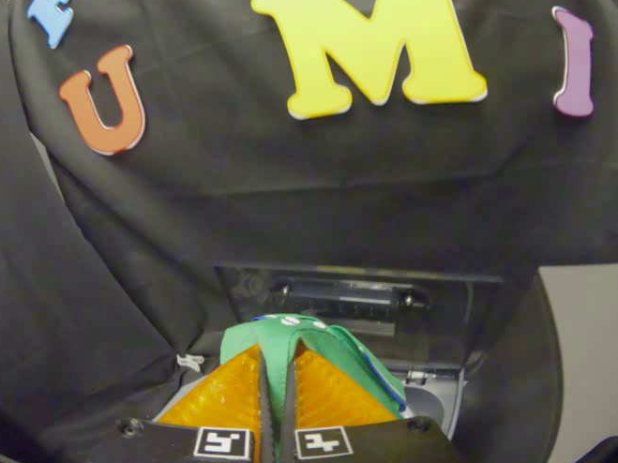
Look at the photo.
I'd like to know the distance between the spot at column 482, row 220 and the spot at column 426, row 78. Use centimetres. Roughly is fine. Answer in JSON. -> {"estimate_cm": 36}
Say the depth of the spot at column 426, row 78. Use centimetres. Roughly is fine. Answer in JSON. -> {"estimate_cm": 41}
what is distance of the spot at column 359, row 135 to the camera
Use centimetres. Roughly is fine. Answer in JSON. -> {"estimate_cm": 52}
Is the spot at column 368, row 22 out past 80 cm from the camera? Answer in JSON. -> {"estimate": false}
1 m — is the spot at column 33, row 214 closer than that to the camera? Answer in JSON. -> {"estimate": true}
